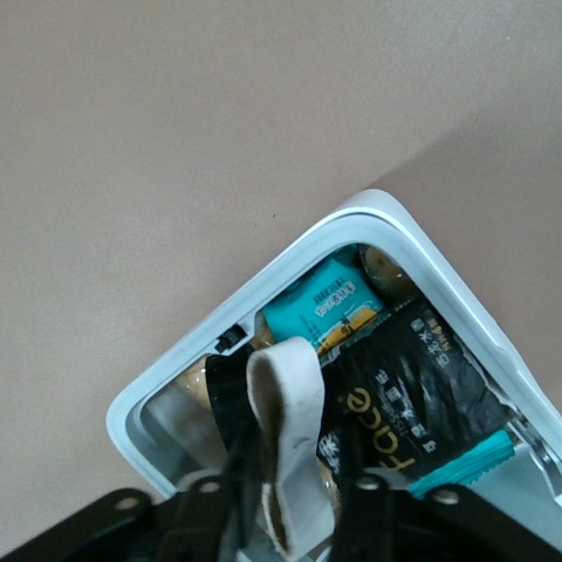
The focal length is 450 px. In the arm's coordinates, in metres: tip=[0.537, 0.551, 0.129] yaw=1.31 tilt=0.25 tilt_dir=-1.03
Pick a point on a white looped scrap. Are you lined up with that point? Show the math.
White looped scrap: pixel (293, 427)
Where the gripper would land: (299, 447)
Offset right in the image ≈ 0.001 m
Offset up in the image ≈ 0.016 m
Image right, in the arm's axes = (cos(yaw), sin(yaw)) = (cos(1.31), sin(1.31)) = (0.258, 0.966)
Image up, in the arm's axes = (-sin(yaw), cos(yaw)) = (-0.966, 0.258)
Move = offset right * image right + offset up * image up = 0.001 * (0.258, 0.966) + 0.016 * (-0.966, 0.258) = (-0.015, 0.005) m
Goal = tip + move = (0.537, 0.551) + (-0.015, 0.005) = (0.522, 0.556) m
Length of the move = sqrt((-0.015)^2 + 0.005^2) = 0.016 m
Lined up (within 0.02 m)? 0.016 < 0.02, so yes
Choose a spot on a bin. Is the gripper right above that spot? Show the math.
Bin: pixel (362, 213)
Where the gripper would land: (299, 447)
Offset right in the image ≈ 0.021 m
Offset up in the image ≈ 0.083 m
Image right, in the arm's axes = (cos(yaw), sin(yaw)) = (cos(1.31), sin(1.31)) = (0.258, 0.966)
Image up, in the arm's axes = (-sin(yaw), cos(yaw)) = (-0.966, 0.258)
Move = offset right * image right + offset up * image up = 0.021 * (0.258, 0.966) + 0.083 * (-0.966, 0.258) = (-0.075, 0.042) m
Goal = tip + move = (0.537, 0.551) + (-0.075, 0.042) = (0.462, 0.593) m
Length of the move = sqrt((-0.075)^2 + 0.042^2) = 0.086 m
Lined up (within 0.02 m)? 0.086 >= 0.02, so no
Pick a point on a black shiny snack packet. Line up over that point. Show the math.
Black shiny snack packet: pixel (420, 404)
Where the gripper would land: (299, 447)
Offset right in the image ≈ 0.043 m
Offset up in the image ≈ 0.014 m
Image right, in the arm's axes = (cos(yaw), sin(yaw)) = (cos(1.31), sin(1.31)) = (0.258, 0.966)
Image up, in the arm's axes = (-sin(yaw), cos(yaw)) = (-0.966, 0.258)
Move = offset right * image right + offset up * image up = 0.043 * (0.258, 0.966) + 0.014 * (-0.966, 0.258) = (-0.002, 0.045) m
Goal = tip + move = (0.537, 0.551) + (-0.002, 0.045) = (0.535, 0.596) m
Length of the move = sqrt((-0.002)^2 + 0.045^2) = 0.045 m
Already lined up (within 0.02 m)? 0.045 >= 0.02, so no
